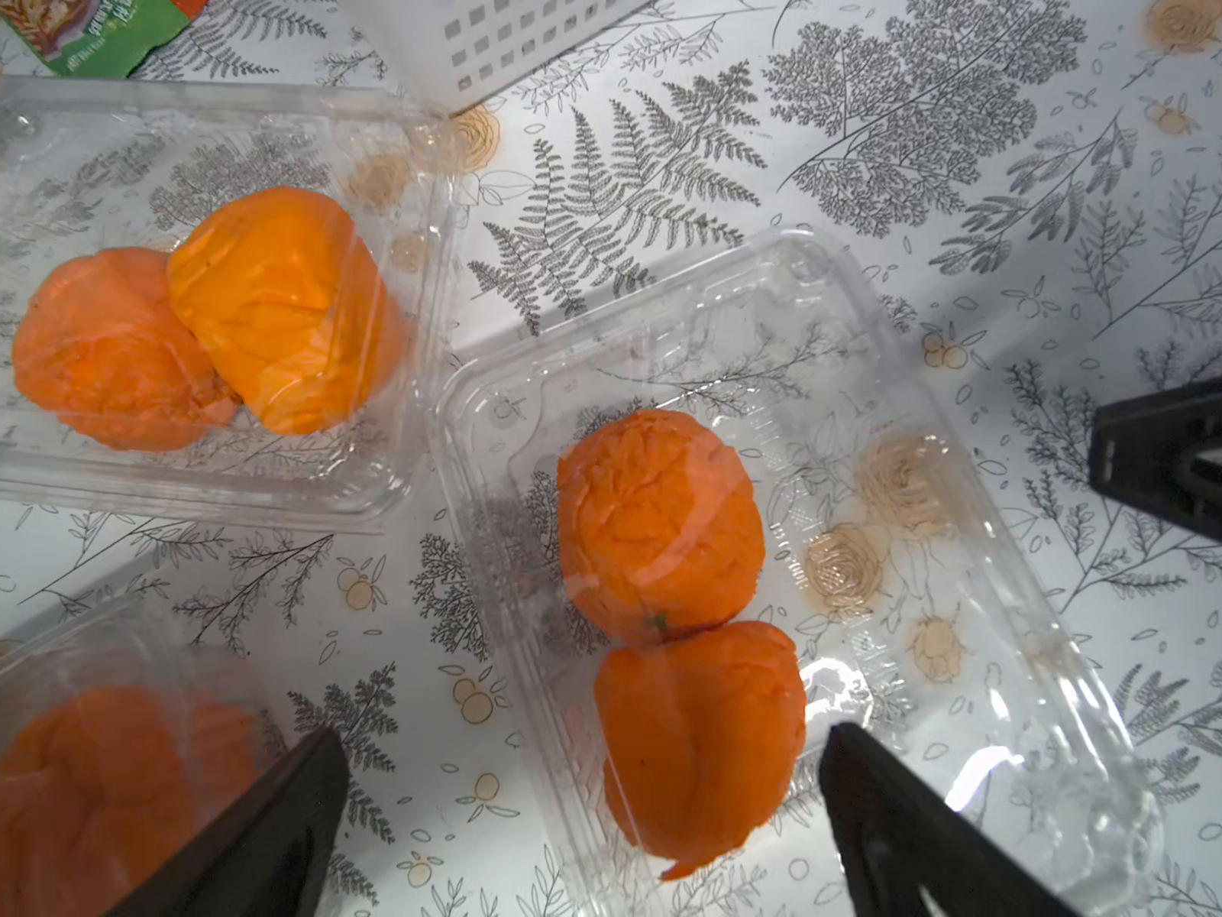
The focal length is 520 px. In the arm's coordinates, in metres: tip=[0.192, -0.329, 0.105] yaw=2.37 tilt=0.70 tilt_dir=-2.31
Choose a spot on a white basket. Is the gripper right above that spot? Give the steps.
White basket: pixel (455, 49)
Going straight down, the gripper lands at: (586, 669)
Gap right in the image ≈ -0.048 m
Gap up in the image ≈ 0.216 m
Image right, in the arm's axes = (cos(yaw), sin(yaw)) = (cos(2.37), sin(2.37)) = (-0.717, 0.697)
Image up, in the arm's axes = (-sin(yaw), cos(yaw)) = (-0.697, -0.717)
Move = gap right × image right + gap up × image up = -0.048 × (-0.717, 0.697) + 0.216 × (-0.697, -0.717) = (-0.116, -0.188) m
Target = tip + move = (0.192, -0.329) + (-0.116, -0.188) = (0.076, -0.517) m
Distance to move = √((-0.116)² + (-0.188)²) = 0.221 m
Lined up (within 0.02 m)? 0.221 ≥ 0.02, so no
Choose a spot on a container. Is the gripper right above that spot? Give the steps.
Container: pixel (755, 345)
Going straight down, the gripper lands at: (586, 669)
Gap right in the image ≈ 0.069 m
Gap up in the image ≈ 0.115 m
Image right, in the arm's axes = (cos(yaw), sin(yaw)) = (cos(2.37), sin(2.37)) = (-0.717, 0.697)
Image up, in the arm's axes = (-sin(yaw), cos(yaw)) = (-0.697, -0.717)
Move = gap right × image right + gap up × image up = 0.069 × (-0.717, 0.697) + 0.115 × (-0.697, -0.717) = (-0.130, -0.034) m
Target = tip + move = (0.192, -0.329) + (-0.130, -0.034) = (0.062, -0.363) m
Distance to move = √((-0.130)² + (-0.034)²) = 0.134 m
Lined up (within 0.02 m)? 0.134 ≥ 0.02, so no
